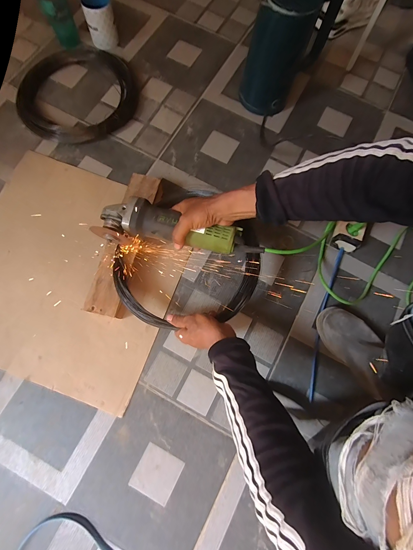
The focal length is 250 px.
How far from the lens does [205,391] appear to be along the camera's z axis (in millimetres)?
542

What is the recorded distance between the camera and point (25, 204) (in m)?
0.61

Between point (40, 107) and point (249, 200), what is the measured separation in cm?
74.4

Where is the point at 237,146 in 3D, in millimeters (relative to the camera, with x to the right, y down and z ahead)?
(86, -364, 721)

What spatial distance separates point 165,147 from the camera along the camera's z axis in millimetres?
715

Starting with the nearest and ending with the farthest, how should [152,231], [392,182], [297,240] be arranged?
[392,182], [152,231], [297,240]

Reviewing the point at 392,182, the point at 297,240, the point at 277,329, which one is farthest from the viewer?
the point at 297,240

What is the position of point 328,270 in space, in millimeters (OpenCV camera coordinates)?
(302, -9, 632)

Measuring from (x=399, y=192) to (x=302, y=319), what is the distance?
1.215 feet

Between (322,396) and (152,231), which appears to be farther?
(322,396)

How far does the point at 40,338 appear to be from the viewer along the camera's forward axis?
547 mm

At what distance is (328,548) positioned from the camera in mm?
182

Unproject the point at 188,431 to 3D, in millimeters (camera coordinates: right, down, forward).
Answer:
(-38, 330, 516)

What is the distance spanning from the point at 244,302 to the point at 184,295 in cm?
15.4

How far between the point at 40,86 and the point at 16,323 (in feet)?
2.29

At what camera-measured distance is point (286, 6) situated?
0.54 m

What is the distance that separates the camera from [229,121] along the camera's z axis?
742 mm

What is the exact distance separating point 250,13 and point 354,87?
17.34 inches

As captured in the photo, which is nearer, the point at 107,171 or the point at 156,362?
the point at 156,362

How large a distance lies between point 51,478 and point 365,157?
76.0 centimetres

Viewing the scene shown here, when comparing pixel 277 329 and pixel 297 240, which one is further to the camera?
pixel 297 240

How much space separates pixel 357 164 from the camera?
31.1 centimetres

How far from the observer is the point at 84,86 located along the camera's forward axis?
0.75 metres
